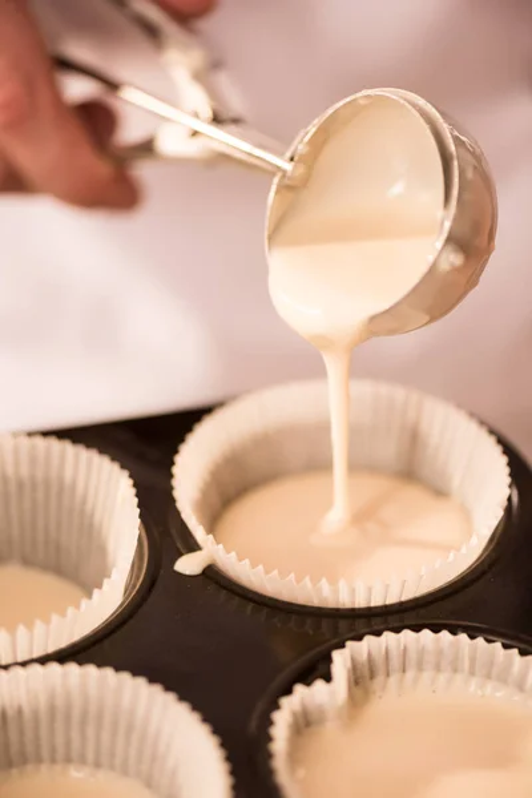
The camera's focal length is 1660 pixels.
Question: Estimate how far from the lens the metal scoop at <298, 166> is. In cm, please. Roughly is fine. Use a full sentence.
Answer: The distance from the camera to the metal scoop at <298, 166> is 35 cm.

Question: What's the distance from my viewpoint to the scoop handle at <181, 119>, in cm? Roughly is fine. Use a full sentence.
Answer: Relative to the camera, the scoop handle at <181, 119> sits at a depth of 35 cm.

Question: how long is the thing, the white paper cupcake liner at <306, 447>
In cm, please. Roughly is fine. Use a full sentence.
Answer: At full length, the white paper cupcake liner at <306, 447> measures close to 8 cm.

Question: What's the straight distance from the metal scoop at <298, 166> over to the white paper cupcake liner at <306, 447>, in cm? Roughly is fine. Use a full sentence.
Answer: The real-world distance between the metal scoop at <298, 166> and the white paper cupcake liner at <306, 447> is approximately 9 cm.

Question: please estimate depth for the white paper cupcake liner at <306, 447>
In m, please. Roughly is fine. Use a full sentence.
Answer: From where the picture was taken, the white paper cupcake liner at <306, 447> is about 0.41 m away.

